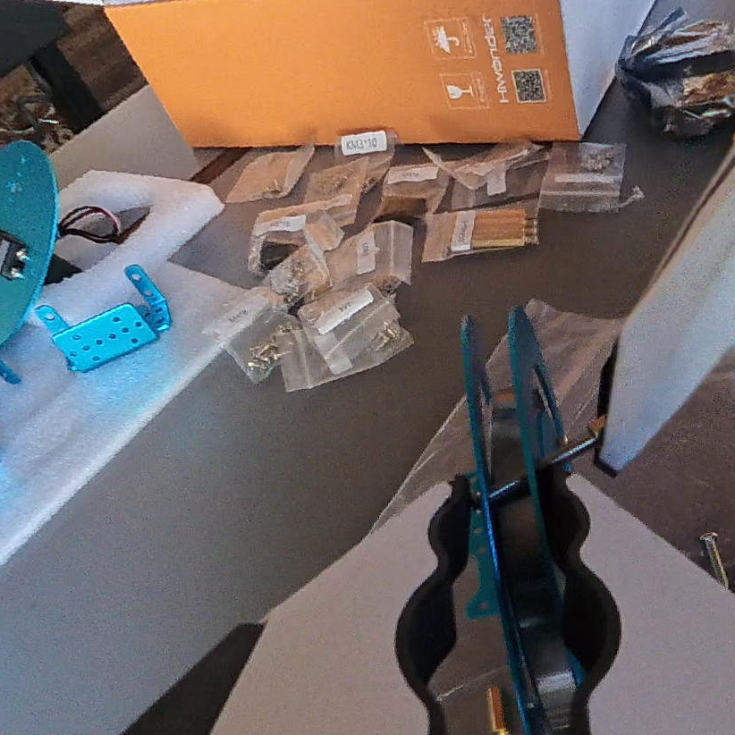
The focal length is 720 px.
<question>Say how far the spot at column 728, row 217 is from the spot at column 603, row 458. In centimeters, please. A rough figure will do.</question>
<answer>5 cm</answer>
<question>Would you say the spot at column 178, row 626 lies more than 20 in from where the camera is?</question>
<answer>no</answer>
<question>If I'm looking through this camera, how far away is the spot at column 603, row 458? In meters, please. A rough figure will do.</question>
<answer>0.14 m</answer>
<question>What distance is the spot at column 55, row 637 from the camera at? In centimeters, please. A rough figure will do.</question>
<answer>30 cm</answer>
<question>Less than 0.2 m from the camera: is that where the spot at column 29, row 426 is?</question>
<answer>no</answer>
